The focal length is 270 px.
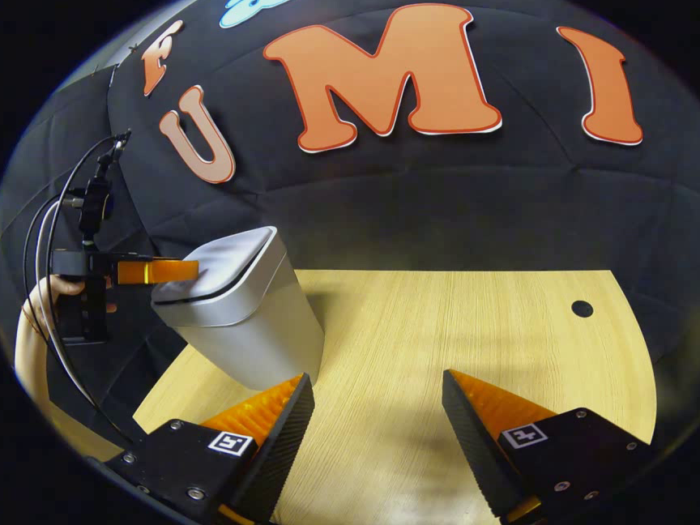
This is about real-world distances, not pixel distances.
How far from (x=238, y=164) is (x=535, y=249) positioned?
705 mm

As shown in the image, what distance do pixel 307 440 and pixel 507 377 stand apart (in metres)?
0.38

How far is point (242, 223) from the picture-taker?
669mm

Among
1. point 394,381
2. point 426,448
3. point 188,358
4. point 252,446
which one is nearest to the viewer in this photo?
point 252,446

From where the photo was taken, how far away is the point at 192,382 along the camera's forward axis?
53.0cm

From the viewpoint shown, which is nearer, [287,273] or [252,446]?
[252,446]

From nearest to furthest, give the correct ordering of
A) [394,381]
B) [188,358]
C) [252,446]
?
[252,446] < [394,381] < [188,358]

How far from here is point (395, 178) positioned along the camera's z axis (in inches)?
17.84

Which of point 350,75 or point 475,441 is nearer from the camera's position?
point 475,441

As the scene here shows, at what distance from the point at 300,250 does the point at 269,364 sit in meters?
0.39

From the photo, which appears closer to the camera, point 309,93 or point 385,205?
point 309,93

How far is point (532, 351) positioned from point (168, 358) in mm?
1218

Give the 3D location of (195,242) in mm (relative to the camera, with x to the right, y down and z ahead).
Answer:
(-532, -79, 785)

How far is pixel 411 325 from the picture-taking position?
54.4 cm

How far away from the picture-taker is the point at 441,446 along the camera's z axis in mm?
297

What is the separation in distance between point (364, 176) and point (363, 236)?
0.573ft

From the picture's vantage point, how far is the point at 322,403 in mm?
432

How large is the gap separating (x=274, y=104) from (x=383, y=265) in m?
0.49

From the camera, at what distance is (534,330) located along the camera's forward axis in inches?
16.66

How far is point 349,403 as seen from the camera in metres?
0.42

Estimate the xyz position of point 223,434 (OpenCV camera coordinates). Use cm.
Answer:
(-4.9, 7.2, 6.8)

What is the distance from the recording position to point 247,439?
0.223ft

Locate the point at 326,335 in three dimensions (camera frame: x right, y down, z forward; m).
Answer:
(-0.057, 0.191, 0.585)
